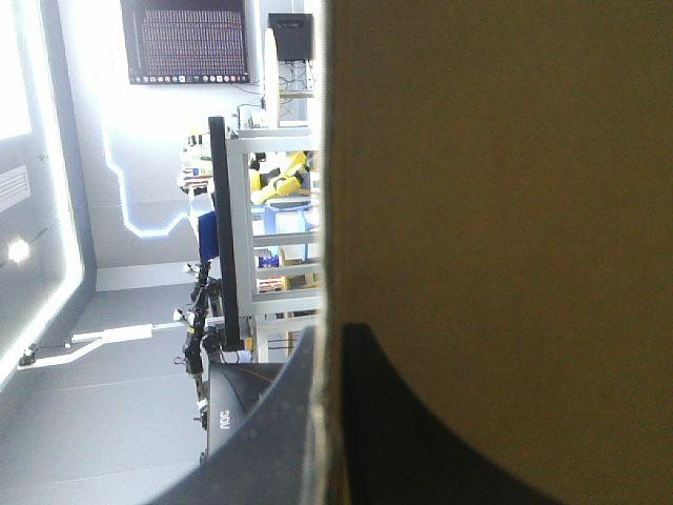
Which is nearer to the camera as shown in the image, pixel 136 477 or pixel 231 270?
pixel 231 270

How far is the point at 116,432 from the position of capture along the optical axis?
3.454 m

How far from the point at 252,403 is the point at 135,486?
1969 mm

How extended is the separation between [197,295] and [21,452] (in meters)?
2.130

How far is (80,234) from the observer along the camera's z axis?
5.095m

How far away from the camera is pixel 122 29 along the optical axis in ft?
16.287

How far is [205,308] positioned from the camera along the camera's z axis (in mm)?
2105

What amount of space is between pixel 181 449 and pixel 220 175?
2.304m

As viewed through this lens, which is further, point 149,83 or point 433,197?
point 149,83

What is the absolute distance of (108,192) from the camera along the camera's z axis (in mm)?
5255

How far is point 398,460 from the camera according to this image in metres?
0.067

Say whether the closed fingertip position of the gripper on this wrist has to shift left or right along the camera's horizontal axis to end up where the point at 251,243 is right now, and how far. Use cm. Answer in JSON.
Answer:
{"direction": "left", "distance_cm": 28.7}

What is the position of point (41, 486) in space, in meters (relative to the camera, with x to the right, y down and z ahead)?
(-1.711, 1.533, 3.088)

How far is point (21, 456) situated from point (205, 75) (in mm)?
3607

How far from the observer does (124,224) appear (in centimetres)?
535.7

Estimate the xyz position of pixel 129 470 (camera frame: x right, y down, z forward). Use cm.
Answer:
(-122.5, 148.1, 318.1)

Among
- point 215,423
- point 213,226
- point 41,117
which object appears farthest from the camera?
point 41,117

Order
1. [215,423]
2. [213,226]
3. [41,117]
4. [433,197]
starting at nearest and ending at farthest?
1. [433,197]
2. [215,423]
3. [213,226]
4. [41,117]

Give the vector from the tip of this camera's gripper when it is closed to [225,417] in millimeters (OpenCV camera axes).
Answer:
(-325, 547, 1466)

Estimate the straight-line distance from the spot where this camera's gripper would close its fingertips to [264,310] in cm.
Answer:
183.0

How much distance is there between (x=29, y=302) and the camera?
4363 millimetres

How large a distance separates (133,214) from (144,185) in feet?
1.043

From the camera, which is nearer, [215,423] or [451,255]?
[451,255]

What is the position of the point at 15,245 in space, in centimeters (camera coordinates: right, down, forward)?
(-254.0, 15.3, 421.2)

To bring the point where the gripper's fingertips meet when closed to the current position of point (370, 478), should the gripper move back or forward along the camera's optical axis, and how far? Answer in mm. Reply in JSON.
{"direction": "back", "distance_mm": 56}

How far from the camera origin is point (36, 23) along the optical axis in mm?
4534

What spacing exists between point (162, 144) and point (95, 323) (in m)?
1.840
